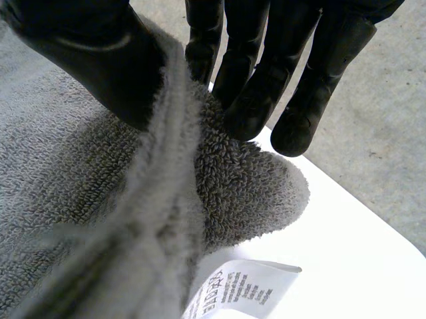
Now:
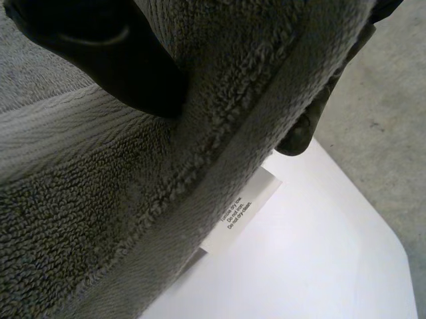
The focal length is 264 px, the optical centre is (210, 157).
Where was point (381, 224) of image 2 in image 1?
[399, 239]
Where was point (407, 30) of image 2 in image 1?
[380, 78]
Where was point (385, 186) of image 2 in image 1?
[394, 204]
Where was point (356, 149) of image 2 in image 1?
[362, 177]
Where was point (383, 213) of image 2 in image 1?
[398, 228]
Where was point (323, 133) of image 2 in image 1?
[330, 167]
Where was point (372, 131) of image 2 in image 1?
[372, 160]
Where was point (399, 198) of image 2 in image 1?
[409, 213]
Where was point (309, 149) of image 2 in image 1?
[322, 183]
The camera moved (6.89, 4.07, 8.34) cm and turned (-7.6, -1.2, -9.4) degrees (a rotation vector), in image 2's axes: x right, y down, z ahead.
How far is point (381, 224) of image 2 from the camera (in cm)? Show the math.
Match in image 1: (399, 239)
Lens distortion: small
Without the rotation = (399, 239) rotated by (7.6, 1.2, 9.4) degrees = (387, 232)
Parallax in y = 232 - 224 = 8 px, too small to triangulate
Estimated depth: about 51.9 cm
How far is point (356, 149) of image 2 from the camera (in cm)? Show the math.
Match in image 1: (362, 177)
Lens distortion: small
Without the rotation = (362, 177) rotated by (7.6, 1.2, 9.4) degrees = (366, 167)
Parallax in y = 167 - 149 = 18 px
Pixels from centre = 167 - 157 = 10 px
Depth = (focal length * move down - pixels from centre * move ahead) / parallax = (264 * 4.07 - 10 * 8.34) / 18 = (1074.48 - 83.4) / 18 = 991.08 / 18 = 55.1 cm
